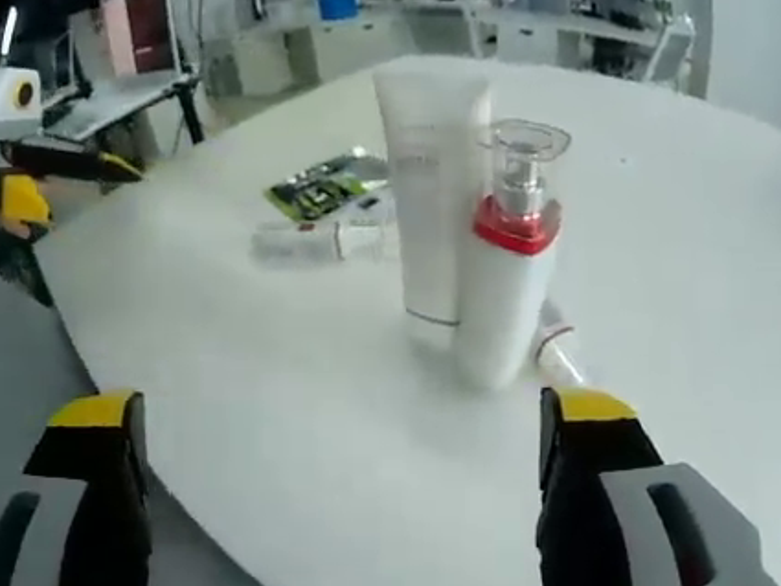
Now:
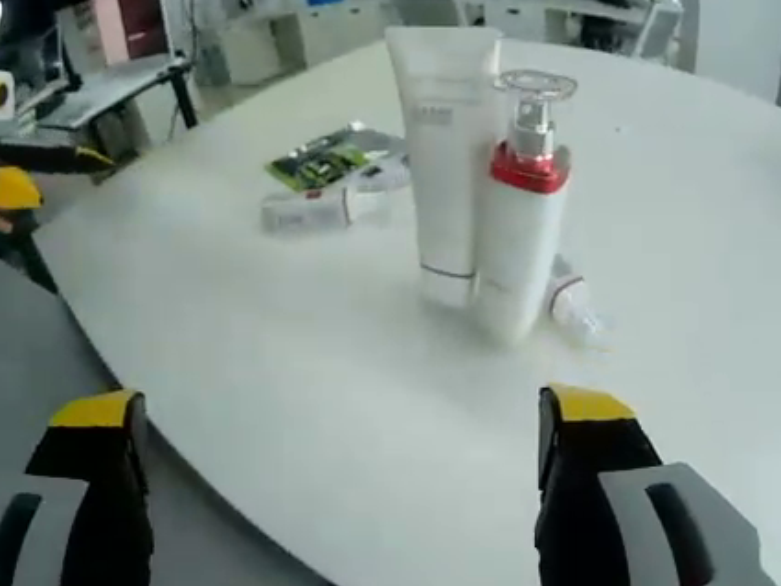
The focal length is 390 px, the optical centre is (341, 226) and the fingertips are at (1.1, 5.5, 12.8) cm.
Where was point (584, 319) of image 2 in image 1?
[571, 370]
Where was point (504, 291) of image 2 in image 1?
[488, 341]
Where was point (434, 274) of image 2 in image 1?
[420, 319]
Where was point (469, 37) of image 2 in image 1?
[461, 83]
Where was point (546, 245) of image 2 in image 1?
[531, 302]
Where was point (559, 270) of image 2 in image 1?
[548, 319]
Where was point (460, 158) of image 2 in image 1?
[446, 208]
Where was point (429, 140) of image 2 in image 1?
[415, 190]
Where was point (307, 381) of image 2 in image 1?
[289, 417]
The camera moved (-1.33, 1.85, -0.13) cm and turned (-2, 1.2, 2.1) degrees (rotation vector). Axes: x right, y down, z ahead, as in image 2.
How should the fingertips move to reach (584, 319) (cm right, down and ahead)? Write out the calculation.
In image 1: (571, 370)
Lens distortion: too large to triangulate
Depth by eye ≈ 21.8 cm
Right of the camera ≈ 16.3 cm
Down from the camera ≈ 6.2 cm
From the fingertips = (right, down, depth) − fingertips = (16.3, 6.2, 21.8) − (1.1, 5.5, 12.8) = (15.2, 0.7, 9.0) cm
Between the fingers? no
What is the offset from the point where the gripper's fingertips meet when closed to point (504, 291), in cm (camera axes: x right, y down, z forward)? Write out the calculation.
In image 1: (488, 341)
Lens distortion: too large to triangulate
Depth by eye ≈ 20.8 cm
Right of the camera ≈ 9.4 cm
Down from the camera ≈ 3.7 cm
From the fingertips = (right, down, depth) − fingertips = (9.4, 3.7, 20.8) − (1.1, 5.5, 12.8) = (8.3, -1.8, 8.0) cm
Between the fingers? no
